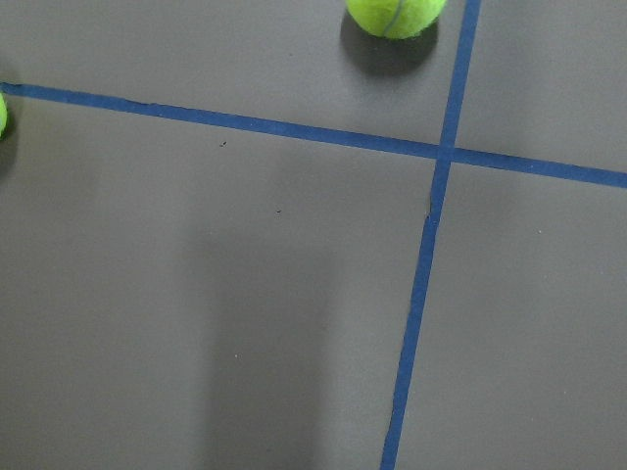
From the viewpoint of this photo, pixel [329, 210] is 0.33 m away.
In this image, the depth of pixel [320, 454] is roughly 0.33 m.
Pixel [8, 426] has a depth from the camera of 0.36 m.
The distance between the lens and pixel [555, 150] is 0.31 m.
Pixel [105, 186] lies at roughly 0.35 m from the camera.
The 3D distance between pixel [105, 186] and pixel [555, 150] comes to 0.33 m.
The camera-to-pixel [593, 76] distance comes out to 0.31 m.
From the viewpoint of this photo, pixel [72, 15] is 0.35 m away.
